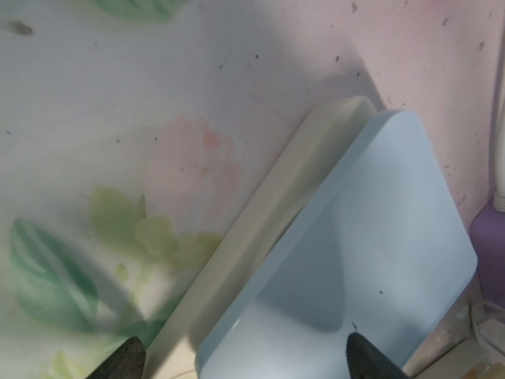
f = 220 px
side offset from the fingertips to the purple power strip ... right: 20 cm
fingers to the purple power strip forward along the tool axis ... 8 cm
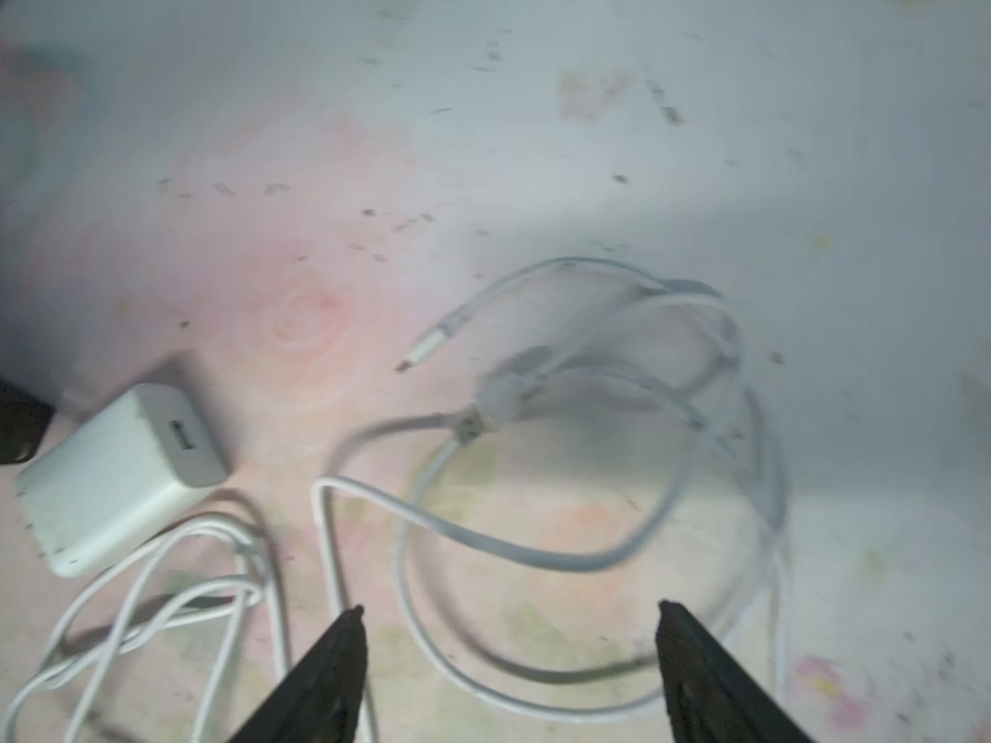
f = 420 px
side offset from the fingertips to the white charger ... left: 14 cm
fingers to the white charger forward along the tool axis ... 7 cm
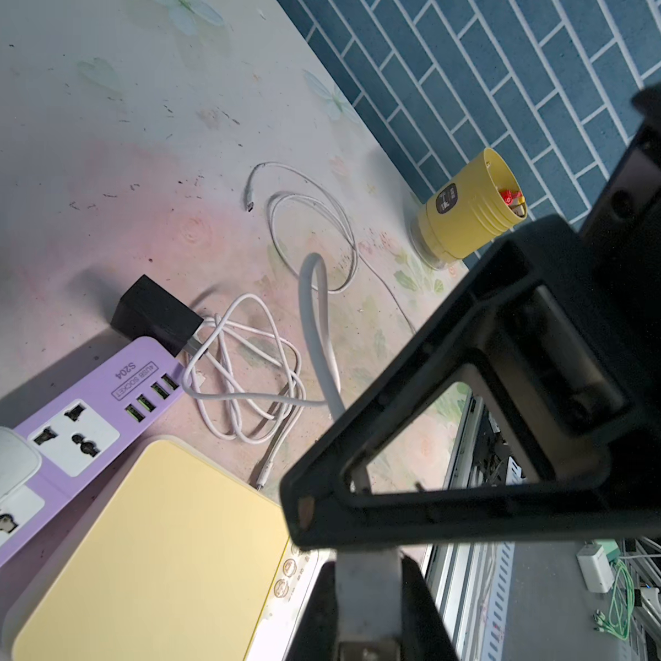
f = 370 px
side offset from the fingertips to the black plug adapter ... left: 15 cm
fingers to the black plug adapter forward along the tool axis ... 18 cm
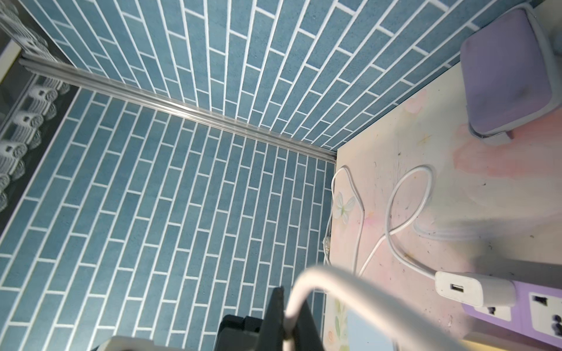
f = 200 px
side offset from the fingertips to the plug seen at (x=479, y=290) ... right: 20 cm
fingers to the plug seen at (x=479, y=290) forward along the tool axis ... 7 cm
